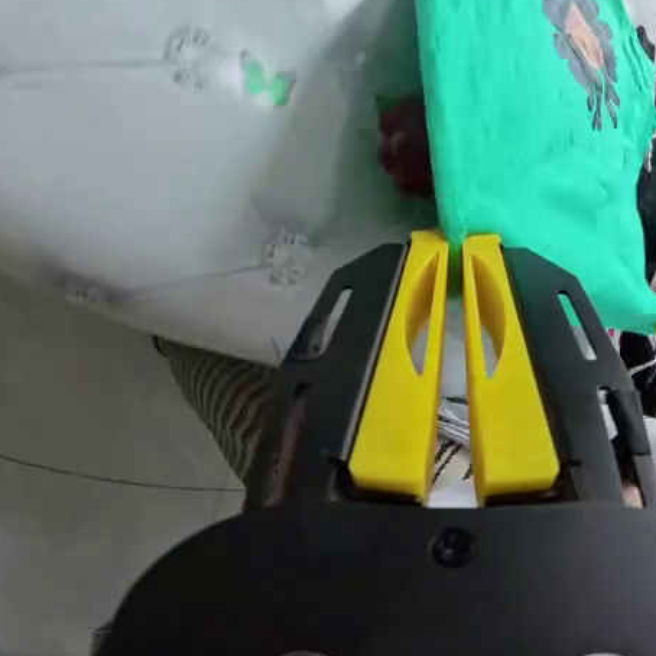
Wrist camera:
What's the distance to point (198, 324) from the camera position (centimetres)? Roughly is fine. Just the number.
23
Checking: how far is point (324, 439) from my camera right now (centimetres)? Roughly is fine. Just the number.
8
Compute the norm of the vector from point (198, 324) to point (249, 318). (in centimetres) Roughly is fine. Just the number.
3
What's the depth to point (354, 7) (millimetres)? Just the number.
218
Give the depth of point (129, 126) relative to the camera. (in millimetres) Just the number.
169
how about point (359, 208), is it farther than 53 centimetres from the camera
No
